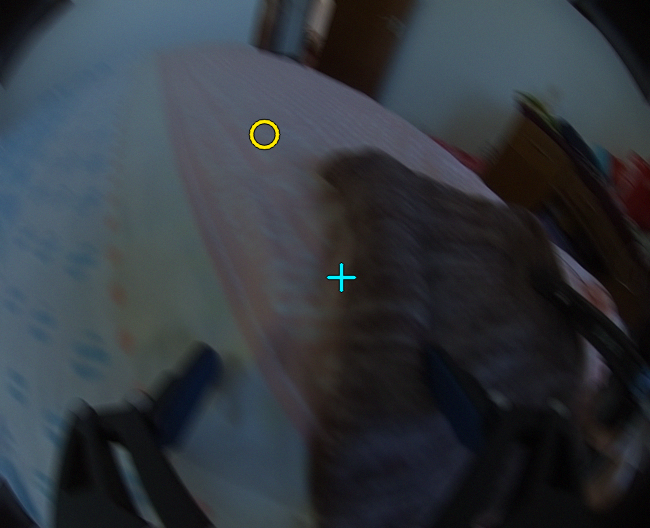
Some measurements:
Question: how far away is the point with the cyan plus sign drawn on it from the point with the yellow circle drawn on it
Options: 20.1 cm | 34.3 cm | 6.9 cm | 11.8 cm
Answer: 20.1 cm

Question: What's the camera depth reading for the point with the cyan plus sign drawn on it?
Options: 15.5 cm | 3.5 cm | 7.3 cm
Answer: 15.5 cm

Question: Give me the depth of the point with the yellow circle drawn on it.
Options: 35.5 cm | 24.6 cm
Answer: 24.6 cm

